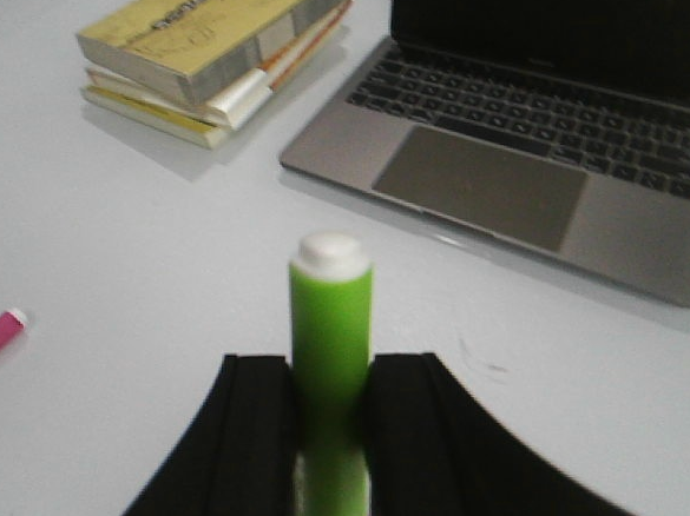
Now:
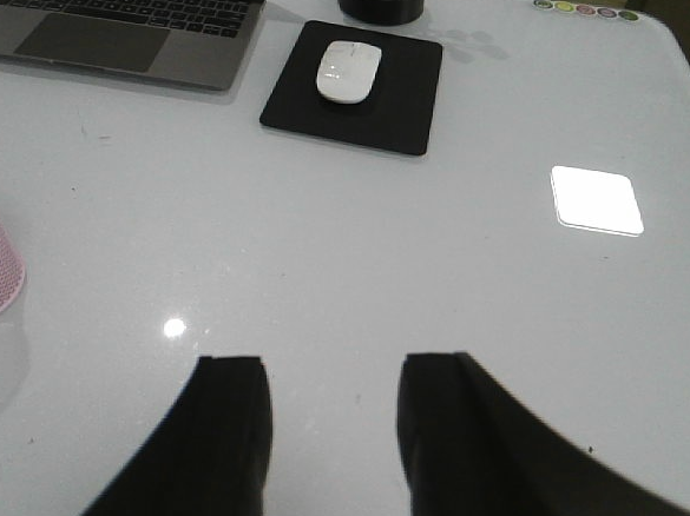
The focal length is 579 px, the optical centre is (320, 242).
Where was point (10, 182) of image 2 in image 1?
hidden
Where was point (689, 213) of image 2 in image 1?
out of view
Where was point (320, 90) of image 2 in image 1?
out of view
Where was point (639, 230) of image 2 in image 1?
out of view
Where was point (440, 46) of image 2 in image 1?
out of view
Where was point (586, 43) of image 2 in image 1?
out of view
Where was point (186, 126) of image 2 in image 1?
[627, 369]
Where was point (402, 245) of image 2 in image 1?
out of view
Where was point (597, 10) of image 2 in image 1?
out of view
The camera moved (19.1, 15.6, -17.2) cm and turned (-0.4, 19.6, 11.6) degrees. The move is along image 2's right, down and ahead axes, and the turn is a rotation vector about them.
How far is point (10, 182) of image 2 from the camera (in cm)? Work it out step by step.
In image 1: hidden, so can't triangulate
Estimated depth ≈ 48.7 cm
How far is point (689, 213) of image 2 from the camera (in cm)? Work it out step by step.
In image 1: out of view, so can't triangulate
Estimated depth ≈ 52.5 cm
